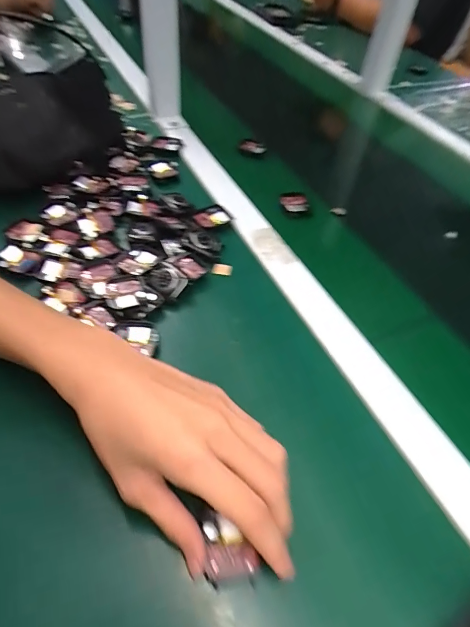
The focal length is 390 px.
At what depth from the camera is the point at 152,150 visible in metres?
0.559

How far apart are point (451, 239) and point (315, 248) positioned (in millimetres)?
404

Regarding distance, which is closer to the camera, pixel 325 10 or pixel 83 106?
pixel 83 106

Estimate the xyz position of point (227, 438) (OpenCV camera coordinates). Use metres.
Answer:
(-0.004, 0.074, 0.229)

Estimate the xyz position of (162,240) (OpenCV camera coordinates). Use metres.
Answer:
(-0.079, -0.079, 0.424)

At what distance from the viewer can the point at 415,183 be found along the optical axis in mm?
1003

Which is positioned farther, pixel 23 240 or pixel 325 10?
pixel 325 10

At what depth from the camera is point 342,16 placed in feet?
3.643

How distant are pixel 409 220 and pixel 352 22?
1.993 feet

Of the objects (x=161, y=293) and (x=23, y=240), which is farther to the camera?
(x=23, y=240)

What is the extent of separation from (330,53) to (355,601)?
3.751ft

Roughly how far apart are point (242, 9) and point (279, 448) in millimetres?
1672

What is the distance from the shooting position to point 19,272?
0.387 meters

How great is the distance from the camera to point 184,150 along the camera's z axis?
22.41 inches

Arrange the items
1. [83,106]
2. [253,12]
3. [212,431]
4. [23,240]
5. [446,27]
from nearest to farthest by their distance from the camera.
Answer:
[212,431] < [23,240] < [83,106] < [446,27] < [253,12]

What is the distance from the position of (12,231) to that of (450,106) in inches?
32.85

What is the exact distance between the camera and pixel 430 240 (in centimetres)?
109.9

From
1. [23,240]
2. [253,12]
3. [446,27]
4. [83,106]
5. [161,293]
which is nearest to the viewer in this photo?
[161,293]

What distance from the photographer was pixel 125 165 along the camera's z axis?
0.511m

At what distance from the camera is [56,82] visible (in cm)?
52.8

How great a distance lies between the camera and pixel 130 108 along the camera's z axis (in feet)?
2.170

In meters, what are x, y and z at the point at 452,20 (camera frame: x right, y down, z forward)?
(0.607, -0.819, 1.086)

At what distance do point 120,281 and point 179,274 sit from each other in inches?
2.29
